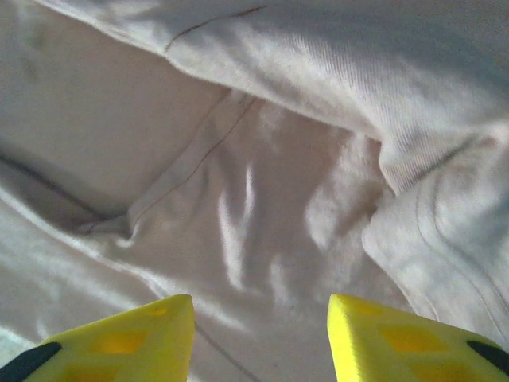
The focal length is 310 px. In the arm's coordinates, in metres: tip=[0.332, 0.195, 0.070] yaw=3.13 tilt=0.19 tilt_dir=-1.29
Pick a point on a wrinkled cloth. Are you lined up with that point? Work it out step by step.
Wrinkled cloth: at (258, 158)
Spot straight below the gripper: (266, 234)
Error right in the picture ≈ -0.003 m
Error up in the picture ≈ 0.037 m
Picture right, in the arm's axes = (cos(yaw), sin(yaw)) = (cos(3.13), sin(3.13)) = (-1.000, 0.012)
Picture up, in the arm's axes = (-sin(yaw), cos(yaw)) = (-0.012, -1.000)
Move = error right × picture right + error up × picture up = -0.003 × (-1.000, 0.012) + 0.037 × (-0.012, -1.000) = (0.003, -0.037) m
Goal = tip + move = (0.332, 0.195) + (0.003, -0.037) = (0.335, 0.158) m
Distance to move = √(0.003² + (-0.037)²) = 0.037 m
Lined up (within 0.02 m)? 0.037 ≥ 0.02, so no
